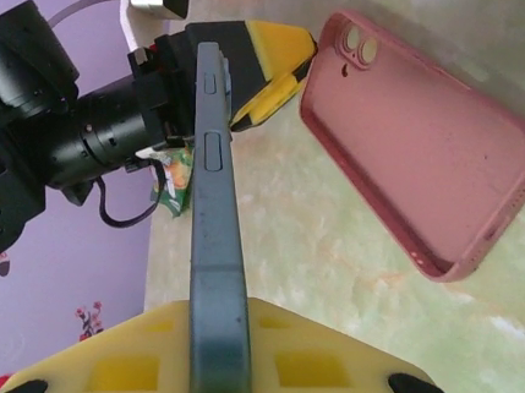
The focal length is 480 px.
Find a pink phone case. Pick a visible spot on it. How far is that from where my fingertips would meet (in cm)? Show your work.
Where the fingertips would meet: at (216, 323), depth ~ 9.3 cm
Pink phone case: at (442, 160), depth ~ 20.8 cm
Ahead = object depth - fingertip depth = 20.8 - 9.3 = 11.5 cm
Right of the fingertips ~ 10.1 cm
Down from the fingertips ~ -2.6 cm
Distance = sqrt(ahead**2 + right**2 + down**2) = sqrt(11.5**2 + 10.1**2 + (-2.6)**2) = 15.5 cm
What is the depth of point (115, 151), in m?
0.307
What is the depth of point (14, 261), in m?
0.716
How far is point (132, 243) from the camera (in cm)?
77.4
